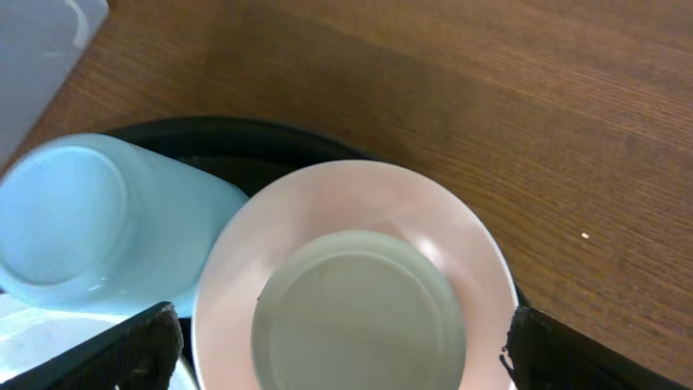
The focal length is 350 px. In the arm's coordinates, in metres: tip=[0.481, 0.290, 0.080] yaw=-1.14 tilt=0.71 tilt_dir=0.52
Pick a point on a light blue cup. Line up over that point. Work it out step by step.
Light blue cup: pixel (116, 215)
Where the gripper would land: (356, 310)
Error right in the picture: about -0.069 m
Error up in the picture: about 0.030 m
Picture right, in the arm's axes = (cos(yaw), sin(yaw)) = (cos(-1.14), sin(-1.14)) = (0.418, -0.909)
Picture up, in the arm's axes = (-sin(yaw), cos(yaw)) = (0.909, 0.418)
Move = error right * picture right + error up * picture up = -0.069 * (0.418, -0.909) + 0.030 * (0.909, 0.418) = (-0.002, 0.075) m
Goal = tip + move = (0.481, 0.290) + (-0.002, 0.075) = (0.479, 0.365) m
Distance to move = sqrt((-0.002)^2 + 0.075^2) = 0.075 m
Lined up to begin with (within 0.02 m)? 0.075 >= 0.02, so no
